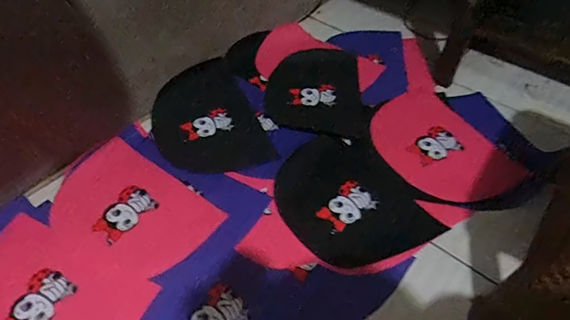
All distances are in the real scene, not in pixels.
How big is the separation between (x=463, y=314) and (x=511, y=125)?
0.476m

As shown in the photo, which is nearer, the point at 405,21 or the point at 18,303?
the point at 18,303

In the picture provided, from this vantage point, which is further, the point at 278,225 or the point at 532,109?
the point at 532,109

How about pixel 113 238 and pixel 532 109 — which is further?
pixel 532 109

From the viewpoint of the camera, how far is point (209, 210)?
2.335 feet

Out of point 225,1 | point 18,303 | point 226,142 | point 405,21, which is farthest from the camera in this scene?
point 405,21

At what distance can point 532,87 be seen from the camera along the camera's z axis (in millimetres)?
941

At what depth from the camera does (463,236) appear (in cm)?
67.1

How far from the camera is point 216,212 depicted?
2.321 ft

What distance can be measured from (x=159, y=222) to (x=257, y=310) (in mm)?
227

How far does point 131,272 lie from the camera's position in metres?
0.638

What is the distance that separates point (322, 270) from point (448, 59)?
0.679 meters

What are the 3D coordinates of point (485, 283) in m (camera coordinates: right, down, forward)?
(0.301, 0.186, 0.624)

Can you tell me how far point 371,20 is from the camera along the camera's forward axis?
117.5 centimetres

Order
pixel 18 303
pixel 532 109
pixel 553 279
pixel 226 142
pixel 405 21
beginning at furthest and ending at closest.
pixel 405 21
pixel 532 109
pixel 226 142
pixel 18 303
pixel 553 279

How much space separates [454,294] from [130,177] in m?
0.571

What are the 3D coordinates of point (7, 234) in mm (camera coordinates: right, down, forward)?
(-456, 123, 684)

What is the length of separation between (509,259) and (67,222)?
716mm

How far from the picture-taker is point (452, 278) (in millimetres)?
640

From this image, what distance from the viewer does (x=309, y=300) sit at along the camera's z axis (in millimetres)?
615

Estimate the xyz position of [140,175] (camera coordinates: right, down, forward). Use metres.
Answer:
(-0.261, 0.028, 0.751)

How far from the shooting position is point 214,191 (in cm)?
73.3

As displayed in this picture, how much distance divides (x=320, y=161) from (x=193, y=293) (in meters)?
0.315
